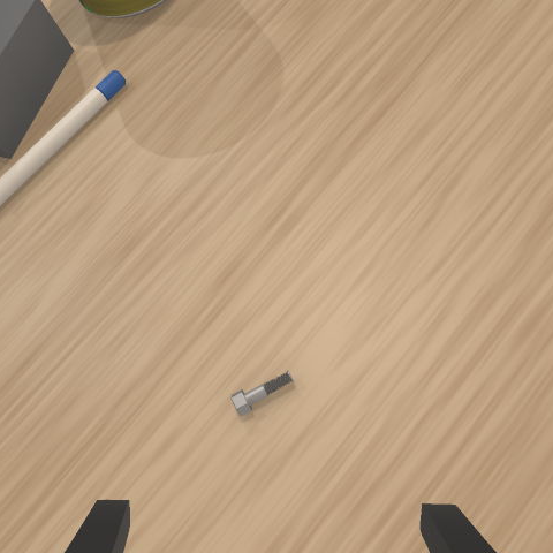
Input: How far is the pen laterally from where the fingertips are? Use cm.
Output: 11.5 centimetres left or so.
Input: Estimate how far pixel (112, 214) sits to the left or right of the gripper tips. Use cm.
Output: It's 6.7 centimetres left.
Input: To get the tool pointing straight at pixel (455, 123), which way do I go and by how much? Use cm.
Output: Slide 8.4 centimetres right and 8.8 centimetres up.
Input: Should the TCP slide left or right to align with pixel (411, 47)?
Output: Right, I think.
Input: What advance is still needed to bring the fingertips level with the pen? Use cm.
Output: About 17.7 centimetres, forward only.
